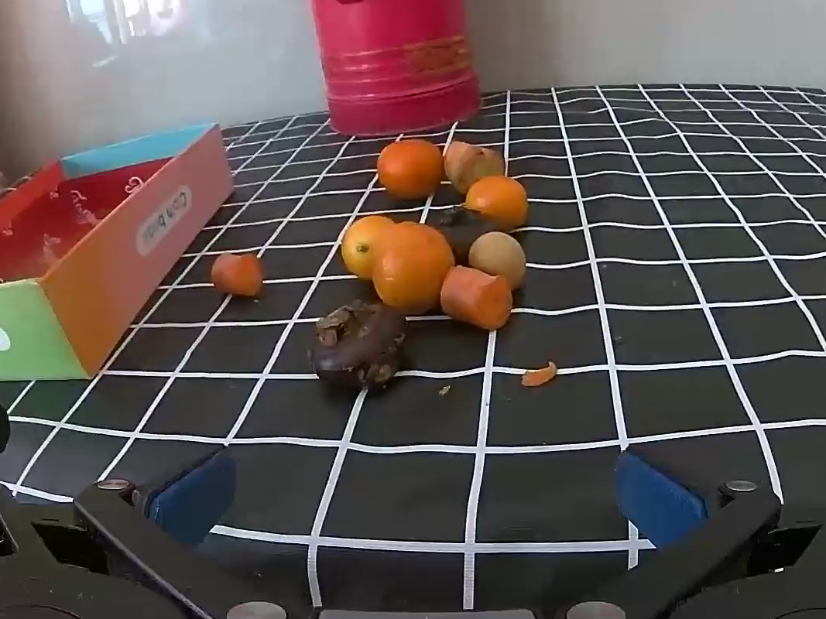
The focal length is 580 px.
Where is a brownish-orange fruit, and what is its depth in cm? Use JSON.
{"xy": [416, 255], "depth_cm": 23.4}
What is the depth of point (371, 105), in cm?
48.3
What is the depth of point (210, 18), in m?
0.585
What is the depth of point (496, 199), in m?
0.291
